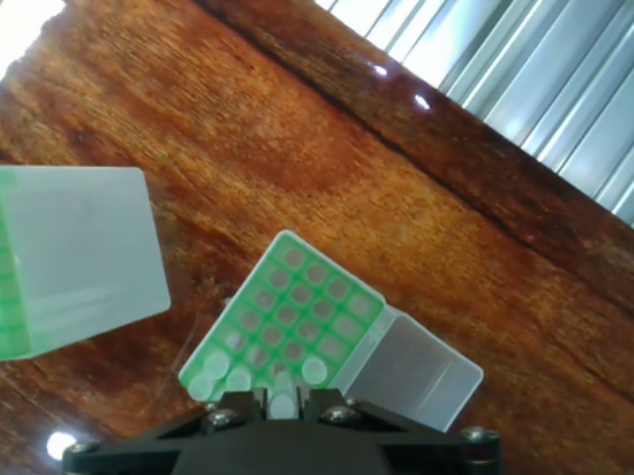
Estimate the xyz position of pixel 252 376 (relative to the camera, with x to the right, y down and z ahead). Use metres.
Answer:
(-0.042, 0.091, 0.398)

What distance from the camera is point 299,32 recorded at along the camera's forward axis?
1.751 feet

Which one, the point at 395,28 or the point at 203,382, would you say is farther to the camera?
the point at 395,28

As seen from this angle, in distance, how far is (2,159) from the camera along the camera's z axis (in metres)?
0.526

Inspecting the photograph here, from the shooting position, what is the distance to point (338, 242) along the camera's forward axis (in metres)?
0.535

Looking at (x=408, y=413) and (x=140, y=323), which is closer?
(x=408, y=413)

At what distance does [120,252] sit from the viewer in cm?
45.6

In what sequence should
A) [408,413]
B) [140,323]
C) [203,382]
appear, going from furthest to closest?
1. [140,323]
2. [408,413]
3. [203,382]

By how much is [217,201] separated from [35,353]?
0.671ft

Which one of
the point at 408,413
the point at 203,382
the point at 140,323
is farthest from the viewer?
the point at 140,323

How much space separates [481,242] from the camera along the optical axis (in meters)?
0.539

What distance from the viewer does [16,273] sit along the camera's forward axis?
0.382 meters

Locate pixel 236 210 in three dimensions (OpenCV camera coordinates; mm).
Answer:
(-71, -24, 533)

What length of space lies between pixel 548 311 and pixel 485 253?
7.4 centimetres

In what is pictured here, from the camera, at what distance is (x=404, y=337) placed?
0.433 metres

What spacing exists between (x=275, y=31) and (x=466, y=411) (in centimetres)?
37.1

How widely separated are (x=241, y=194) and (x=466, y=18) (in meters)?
0.251

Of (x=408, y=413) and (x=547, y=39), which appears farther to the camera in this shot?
(x=547, y=39)

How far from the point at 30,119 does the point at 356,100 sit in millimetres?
287

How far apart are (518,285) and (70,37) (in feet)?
1.475

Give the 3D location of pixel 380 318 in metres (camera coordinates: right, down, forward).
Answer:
(0.042, 0.054, 0.407)

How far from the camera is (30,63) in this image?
20.73 inches

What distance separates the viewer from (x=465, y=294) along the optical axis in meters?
0.539
